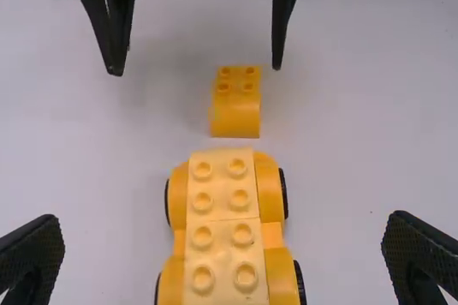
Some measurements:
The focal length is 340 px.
(1) Please estimate the real-world length of the small yellow block at (234, 111), taking its longest visible dimension. Tell me briefly.
Solution: Probably 5.0 centimeters.
(2) Let me know whether the small yellow block at (234, 111) exceeds 1 centimeter in width. Answer yes or no.
Solution: yes
(3) i need the depth for the small yellow block at (234, 111)
Tell me briefly.
Solution: Depth: 21.3 centimeters.
(4) The small yellow block at (234, 111) is how far from the yellow car at (230, 263)? Tell me briefly.
Solution: Somewhere around 10.2 centimeters.
